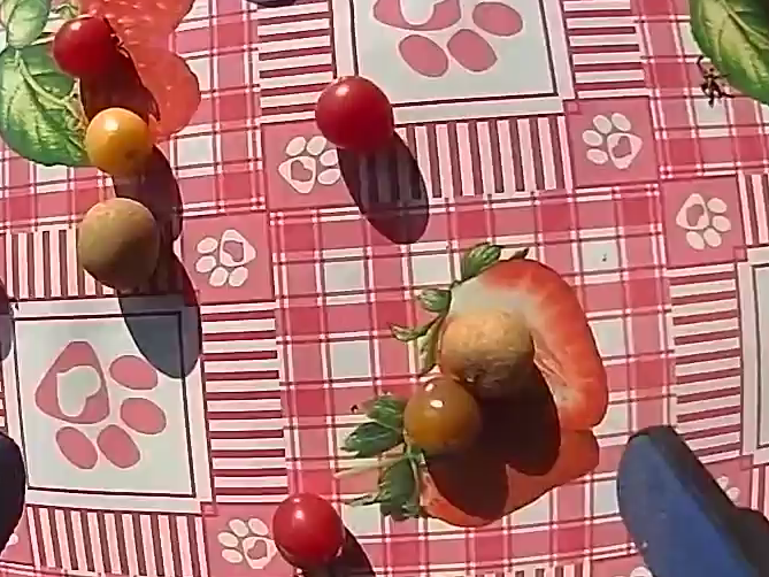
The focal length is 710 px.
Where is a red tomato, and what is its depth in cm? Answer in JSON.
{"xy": [351, 109], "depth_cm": 20.7}
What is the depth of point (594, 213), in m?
0.212
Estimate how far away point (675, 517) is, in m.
0.085
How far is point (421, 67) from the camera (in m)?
0.223
